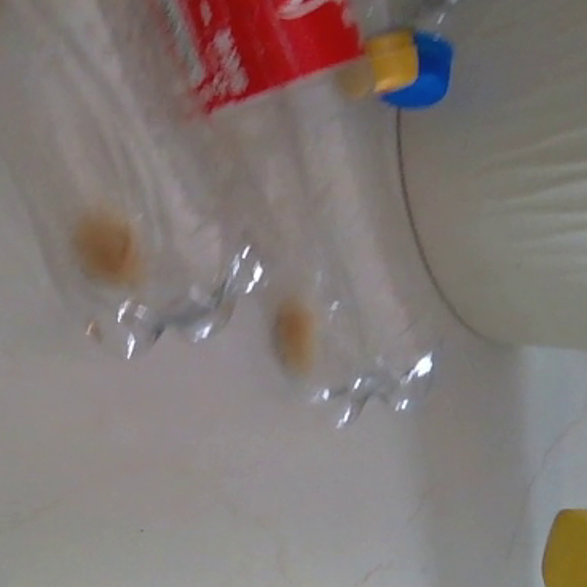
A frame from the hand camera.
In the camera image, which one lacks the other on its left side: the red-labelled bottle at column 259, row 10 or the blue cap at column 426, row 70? The red-labelled bottle
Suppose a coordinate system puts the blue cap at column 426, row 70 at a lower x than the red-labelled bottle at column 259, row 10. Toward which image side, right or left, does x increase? Left
